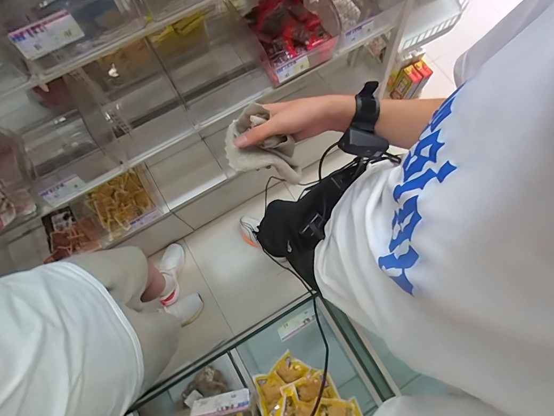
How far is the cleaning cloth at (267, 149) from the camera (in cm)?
43.0
